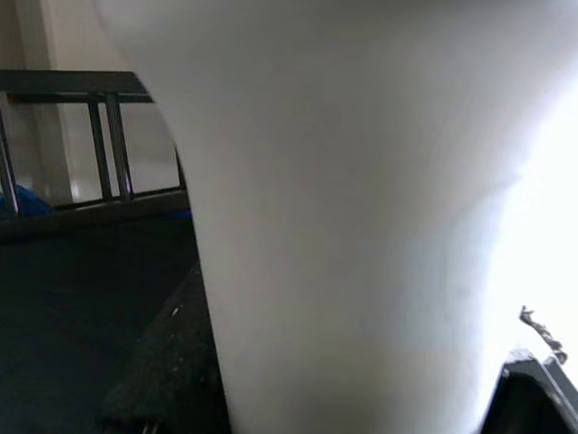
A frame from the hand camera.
what is distance of the spot at <448, 104> to the camera
A rough figure will do. Tell me briefly. -> 5 cm.
From this vantage point, how far off is the spot at <356, 380>? A rough figure will do. Answer in a sentence. -> I'd say 7 cm.
Tell me the distance from the viewpoint to the spot at <265, 274>. A rough figure will do. Tell me briefly. -> Estimated at 6 cm.
does the spot at <424, 255> exceed 3 cm in distance from the camera
Yes or no? -> Yes.
In the actual world, the spot at <356, 380> is how far from the spot at <362, 25>? A rough figure will do. Tell me briefly. -> Around 5 cm.
Please tell me the depth of the spot at <362, 25> as seen from the camera. A rough figure will do. Answer in a sentence. -> Its depth is about 5 cm.
